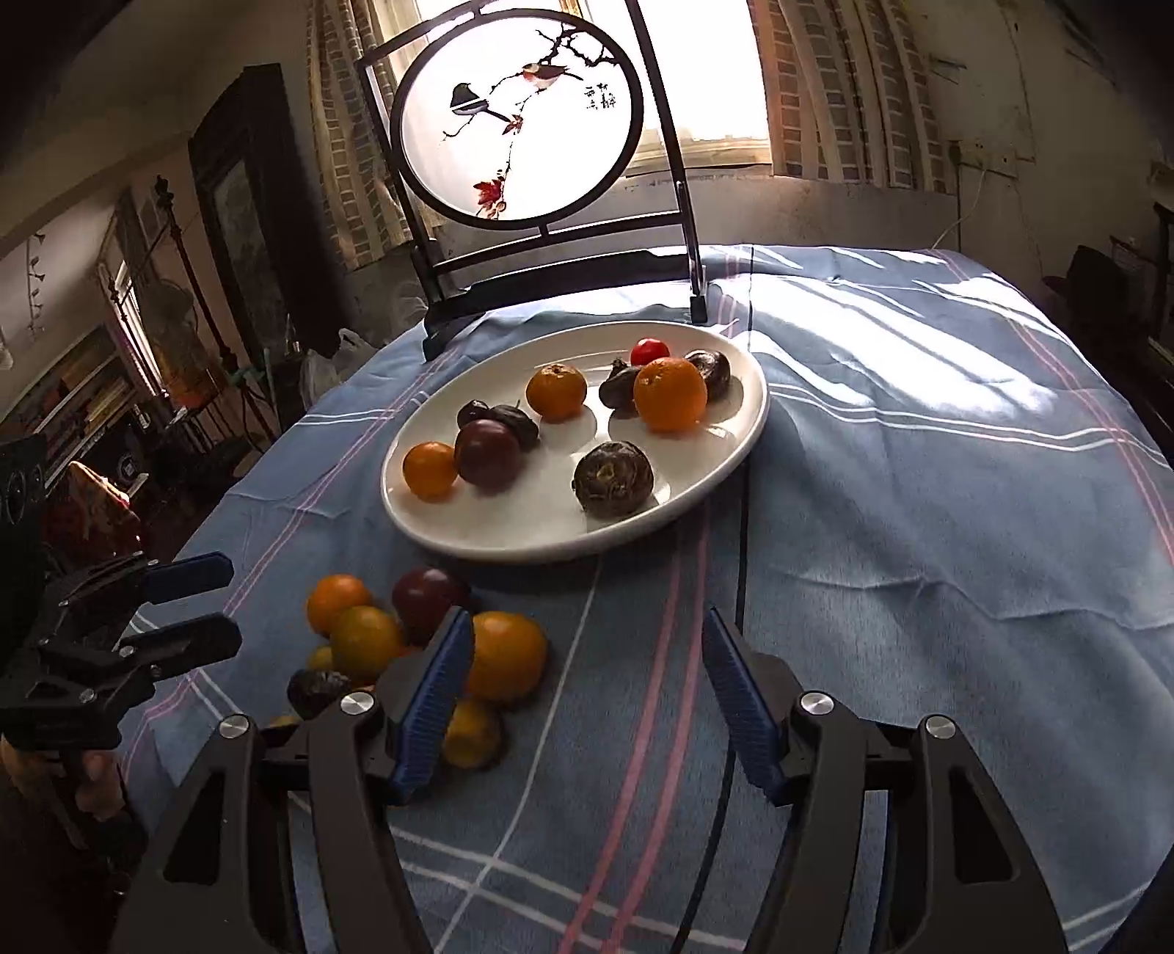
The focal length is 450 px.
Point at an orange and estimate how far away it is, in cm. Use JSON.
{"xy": [670, 395], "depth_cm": 25.8}
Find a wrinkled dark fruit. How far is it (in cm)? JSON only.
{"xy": [613, 478], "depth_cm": 22.7}
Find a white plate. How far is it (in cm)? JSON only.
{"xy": [536, 521], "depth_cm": 25.0}
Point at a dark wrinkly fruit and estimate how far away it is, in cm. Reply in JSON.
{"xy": [312, 690], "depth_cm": 15.3}
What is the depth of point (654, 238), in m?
1.02
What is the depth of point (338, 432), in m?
0.43
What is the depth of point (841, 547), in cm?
18.7
